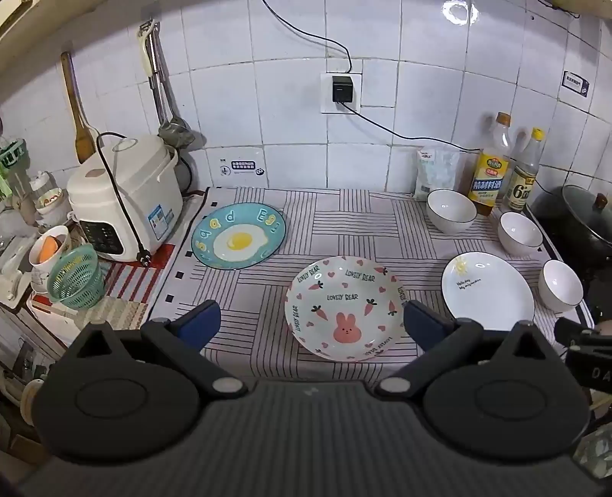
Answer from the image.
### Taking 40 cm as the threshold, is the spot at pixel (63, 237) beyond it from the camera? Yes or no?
Yes.

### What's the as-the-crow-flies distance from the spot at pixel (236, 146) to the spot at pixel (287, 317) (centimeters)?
Roughly 42.2 cm.

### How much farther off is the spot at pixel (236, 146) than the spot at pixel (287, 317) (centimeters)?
Roughly 22.2 cm.

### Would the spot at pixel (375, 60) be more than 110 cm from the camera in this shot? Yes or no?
No.

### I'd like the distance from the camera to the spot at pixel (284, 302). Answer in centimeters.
Roughly 47.0 cm.

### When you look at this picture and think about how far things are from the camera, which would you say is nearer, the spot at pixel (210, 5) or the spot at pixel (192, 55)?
The spot at pixel (210, 5).

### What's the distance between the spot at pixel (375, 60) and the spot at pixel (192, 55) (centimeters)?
Roughly 37.8 cm.

